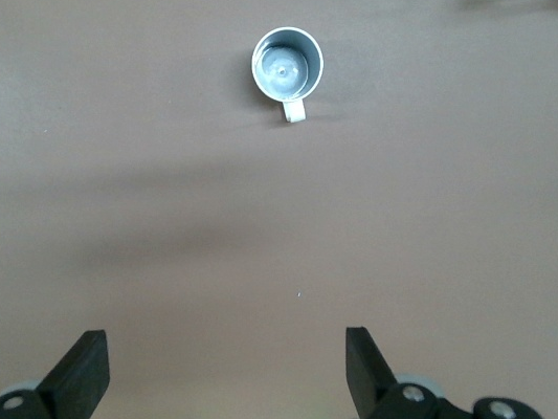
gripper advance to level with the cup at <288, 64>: 0.397 m.
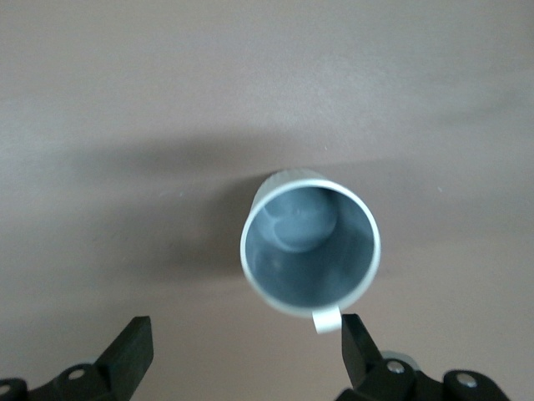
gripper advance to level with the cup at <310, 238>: 0.125 m.
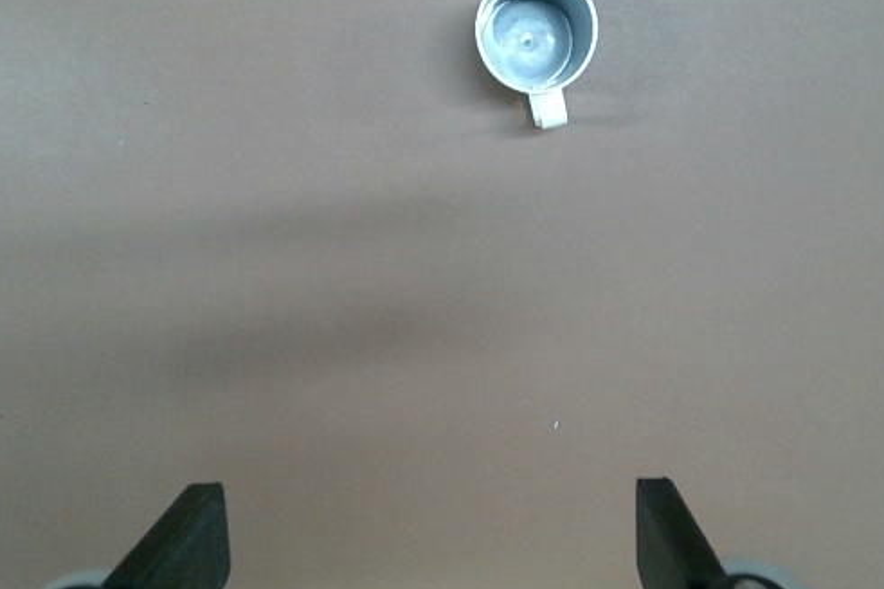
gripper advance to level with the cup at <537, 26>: 0.398 m.
